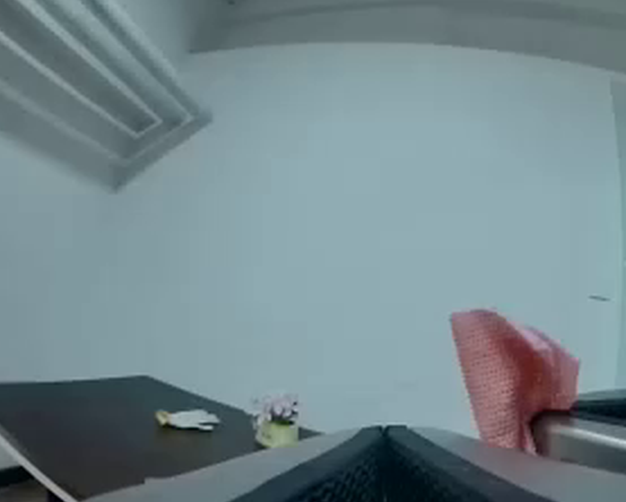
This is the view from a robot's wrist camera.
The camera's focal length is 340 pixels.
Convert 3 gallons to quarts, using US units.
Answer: 12 quarts
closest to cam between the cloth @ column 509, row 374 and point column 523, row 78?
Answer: The cloth @ column 509, row 374
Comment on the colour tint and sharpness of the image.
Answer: Cool bluish-green tint, slightly soft focus.
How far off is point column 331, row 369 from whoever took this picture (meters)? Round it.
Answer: 1.3 m
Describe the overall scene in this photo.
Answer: A gripper in the foreground faces a plain, pale wall, with a reddish-pink cloth at the right beside a metallic part. On the left is a dark tabletop with a small white item and a yellow-green pot of pink flowers. A ribbed, light-coloured structure is visible at the upper left.
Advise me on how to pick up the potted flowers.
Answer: Grip the pot gently by its sides and keep it upright, avoiding the blossoms.
